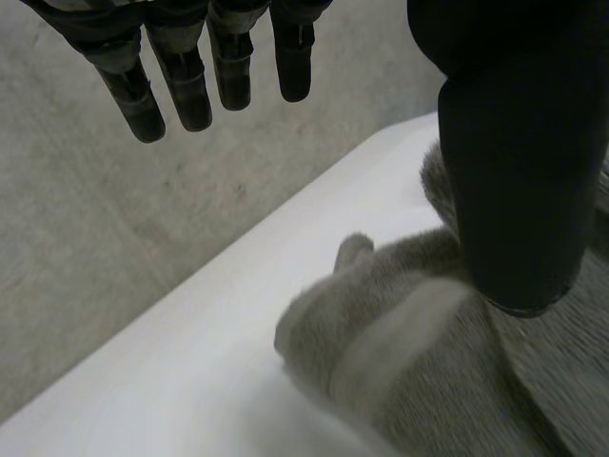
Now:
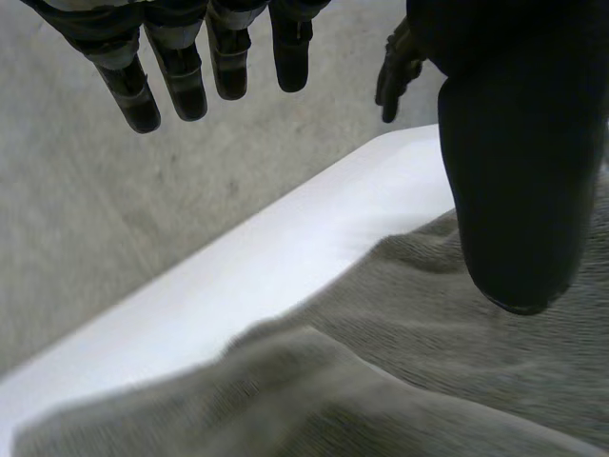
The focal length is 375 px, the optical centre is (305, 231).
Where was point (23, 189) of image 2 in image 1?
[29, 206]
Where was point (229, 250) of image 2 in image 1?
[246, 253]
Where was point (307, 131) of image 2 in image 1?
[308, 132]
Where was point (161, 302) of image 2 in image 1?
[182, 310]
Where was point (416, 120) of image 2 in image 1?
[411, 114]
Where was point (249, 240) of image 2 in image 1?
[265, 241]
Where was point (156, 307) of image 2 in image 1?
[178, 316]
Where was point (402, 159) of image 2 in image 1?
[409, 146]
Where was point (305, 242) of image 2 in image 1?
[327, 232]
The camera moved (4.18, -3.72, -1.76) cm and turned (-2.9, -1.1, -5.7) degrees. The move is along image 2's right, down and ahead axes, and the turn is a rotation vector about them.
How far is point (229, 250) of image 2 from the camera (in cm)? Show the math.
In image 1: (246, 253)
Lens distortion: small
Without the rotation = (246, 253) rotated by (2.9, 1.1, 5.7) degrees = (252, 228)
Disparity in x = 252 − 229 = 23 px
Pixels from centre = 252 − 305 = -53 px
Depth = (focal length × move right − pixels from centre × move ahead) / disparity = (375 × 4.18 − (-53) × (-1.76)) / 23 = (1567.5 − 93.28) / 23 = 1474.22 / 23 = 64.1 cm
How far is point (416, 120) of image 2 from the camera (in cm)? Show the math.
In image 1: (411, 114)
Lens distortion: small
Without the rotation = (411, 114) rotated by (2.9, 1.1, 5.7) degrees = (433, 104)
Disparity in x = 433 − 416 = 17 px
Pixels from centre = 433 − 305 = 128 px
Depth = (focal length × move right − pixels from centre × move ahead) / disparity = (375 × 4.18 − 128 × (-1.76)) / 17 = (1567.5 − (-225.28)) / 17 = 1792.78 / 17 = 105.5 cm
